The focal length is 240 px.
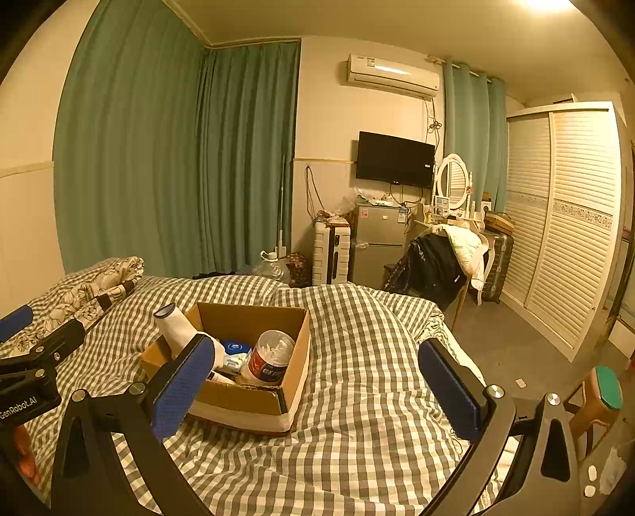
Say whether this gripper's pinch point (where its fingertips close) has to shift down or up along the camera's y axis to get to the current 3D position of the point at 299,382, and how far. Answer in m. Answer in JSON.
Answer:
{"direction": "down", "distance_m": 0.123}

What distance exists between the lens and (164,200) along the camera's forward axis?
152.7 cm

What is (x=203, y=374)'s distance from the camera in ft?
0.303

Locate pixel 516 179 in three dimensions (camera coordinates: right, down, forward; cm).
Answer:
(206.9, -89.7, 179.2)

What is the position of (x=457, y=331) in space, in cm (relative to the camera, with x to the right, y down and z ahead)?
(108.7, 50.5, 163.0)

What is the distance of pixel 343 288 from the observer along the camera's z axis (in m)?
0.514

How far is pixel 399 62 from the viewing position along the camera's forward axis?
160.0 centimetres

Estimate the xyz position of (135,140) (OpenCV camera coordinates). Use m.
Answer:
(-1.114, -0.769, 1.044)

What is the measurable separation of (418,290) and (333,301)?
0.903m

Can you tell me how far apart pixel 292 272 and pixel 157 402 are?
1.993m

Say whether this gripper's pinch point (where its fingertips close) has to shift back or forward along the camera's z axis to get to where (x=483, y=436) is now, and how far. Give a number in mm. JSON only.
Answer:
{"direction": "back", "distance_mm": 81}

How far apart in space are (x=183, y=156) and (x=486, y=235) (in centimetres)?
273.4

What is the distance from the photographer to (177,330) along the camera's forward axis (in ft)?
1.018

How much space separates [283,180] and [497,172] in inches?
87.82

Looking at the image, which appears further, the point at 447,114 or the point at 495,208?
the point at 495,208

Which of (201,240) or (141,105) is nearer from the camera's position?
(141,105)

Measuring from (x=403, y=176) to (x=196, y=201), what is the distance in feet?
6.478

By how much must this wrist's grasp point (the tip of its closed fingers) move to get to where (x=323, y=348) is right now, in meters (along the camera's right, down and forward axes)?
(0.010, 0.114, 0.302)

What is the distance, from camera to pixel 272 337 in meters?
0.348

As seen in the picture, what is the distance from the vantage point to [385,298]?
2.154 feet

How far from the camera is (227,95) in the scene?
1.822m

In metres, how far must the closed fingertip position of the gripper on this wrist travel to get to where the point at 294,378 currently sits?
0.190

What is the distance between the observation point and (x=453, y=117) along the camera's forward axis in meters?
1.793

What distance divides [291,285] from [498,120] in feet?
9.055

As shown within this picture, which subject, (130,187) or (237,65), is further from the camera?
(237,65)
